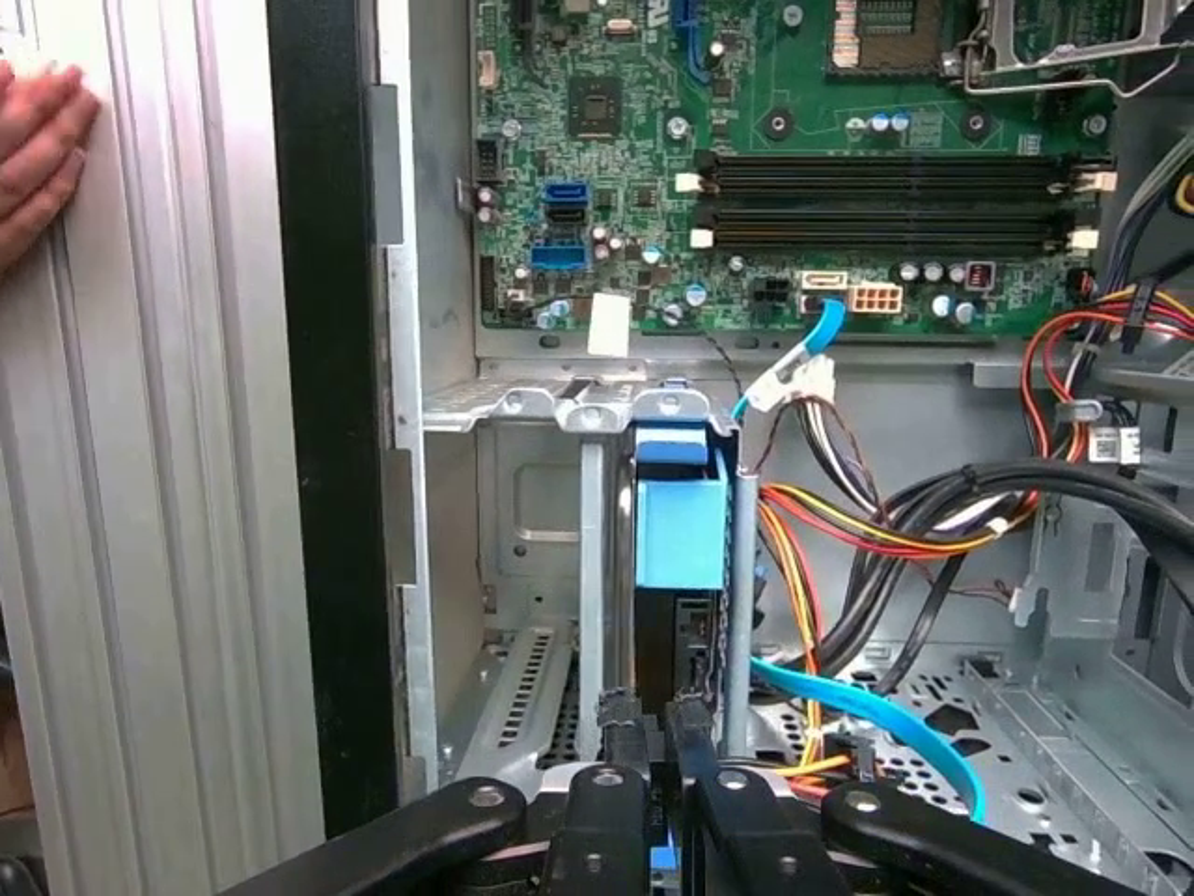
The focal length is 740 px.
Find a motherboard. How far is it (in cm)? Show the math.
Position in the image: (728, 163)
Endpoints: (474, 170), (1105, 170)
Size in the image = 1105 - 474 = 631 px
Actual size ~ 23.7 cm
Distance from the camera = focal length * actual size / size in the image = 740 * 23.7 / 631 = 27.8 cm
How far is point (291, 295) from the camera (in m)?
0.156
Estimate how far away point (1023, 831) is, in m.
0.231
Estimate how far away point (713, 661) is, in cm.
18.8
